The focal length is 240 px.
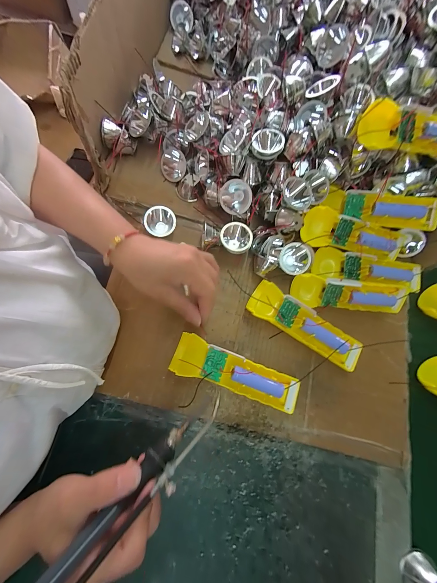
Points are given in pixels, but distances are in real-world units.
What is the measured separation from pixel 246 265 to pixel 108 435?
0.938 ft

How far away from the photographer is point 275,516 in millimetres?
268

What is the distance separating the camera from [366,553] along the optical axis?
0.260m

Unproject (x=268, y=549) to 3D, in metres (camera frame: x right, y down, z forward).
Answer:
(0.054, 0.281, 0.257)

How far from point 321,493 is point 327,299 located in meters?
0.233

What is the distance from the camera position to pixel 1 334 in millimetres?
169

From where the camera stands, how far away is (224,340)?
0.324 meters

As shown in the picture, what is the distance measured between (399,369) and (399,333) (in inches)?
1.98

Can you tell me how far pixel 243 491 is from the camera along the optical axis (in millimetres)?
275

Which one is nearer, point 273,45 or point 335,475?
point 335,475

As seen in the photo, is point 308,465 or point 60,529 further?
point 308,465

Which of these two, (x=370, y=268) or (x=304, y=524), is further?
(x=370, y=268)

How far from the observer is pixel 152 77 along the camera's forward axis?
374mm

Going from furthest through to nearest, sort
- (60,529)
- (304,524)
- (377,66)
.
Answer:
(377,66), (304,524), (60,529)

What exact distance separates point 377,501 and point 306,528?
0.088m

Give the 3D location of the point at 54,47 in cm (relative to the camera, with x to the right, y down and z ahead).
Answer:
(-39.1, -58.0, 56.9)

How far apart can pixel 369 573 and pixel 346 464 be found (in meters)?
0.099

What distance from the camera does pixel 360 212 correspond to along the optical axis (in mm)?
330

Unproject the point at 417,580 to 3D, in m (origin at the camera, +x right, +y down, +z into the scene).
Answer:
(0.204, 0.297, 0.245)

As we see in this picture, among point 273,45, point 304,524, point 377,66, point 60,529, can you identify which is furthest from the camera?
point 273,45

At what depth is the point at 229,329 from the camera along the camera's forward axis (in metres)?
0.329

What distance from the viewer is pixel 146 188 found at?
35.5 centimetres

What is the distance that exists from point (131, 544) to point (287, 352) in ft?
0.799
